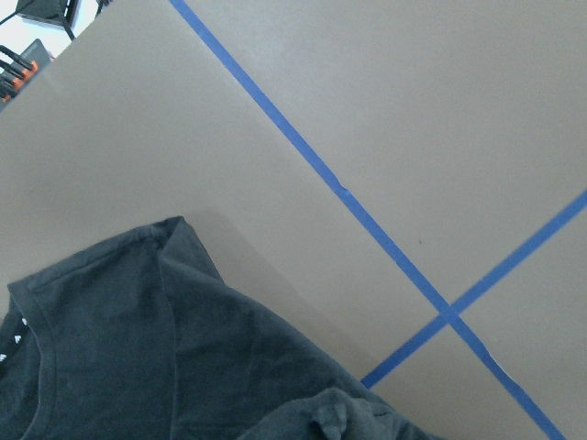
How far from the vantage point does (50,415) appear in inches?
14.88

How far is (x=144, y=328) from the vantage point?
0.364m

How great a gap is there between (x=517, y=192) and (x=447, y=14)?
0.524 ft

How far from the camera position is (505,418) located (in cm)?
33.1

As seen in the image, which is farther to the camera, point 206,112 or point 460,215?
point 206,112

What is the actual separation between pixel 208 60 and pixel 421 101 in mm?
190

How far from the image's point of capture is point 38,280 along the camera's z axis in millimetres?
387

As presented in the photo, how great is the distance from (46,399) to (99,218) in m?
0.169

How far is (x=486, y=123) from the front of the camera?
34.5 cm

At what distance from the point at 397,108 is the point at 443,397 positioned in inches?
9.35

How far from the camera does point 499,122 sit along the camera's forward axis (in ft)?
1.127

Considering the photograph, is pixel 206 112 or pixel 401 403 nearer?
pixel 401 403

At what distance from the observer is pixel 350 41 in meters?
0.364

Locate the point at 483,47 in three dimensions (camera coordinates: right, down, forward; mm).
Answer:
(156, -141, 349)

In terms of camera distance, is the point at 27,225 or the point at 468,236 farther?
the point at 27,225

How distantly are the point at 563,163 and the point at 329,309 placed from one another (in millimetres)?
220

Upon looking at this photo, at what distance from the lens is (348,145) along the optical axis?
0.359 meters

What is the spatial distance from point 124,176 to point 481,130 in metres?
0.311

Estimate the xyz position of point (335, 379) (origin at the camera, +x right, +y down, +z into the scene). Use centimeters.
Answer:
(3.2, 12.6, 33.2)

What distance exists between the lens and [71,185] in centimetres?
39.0

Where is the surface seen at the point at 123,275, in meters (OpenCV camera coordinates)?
(-0.150, 0.050, 0.371)
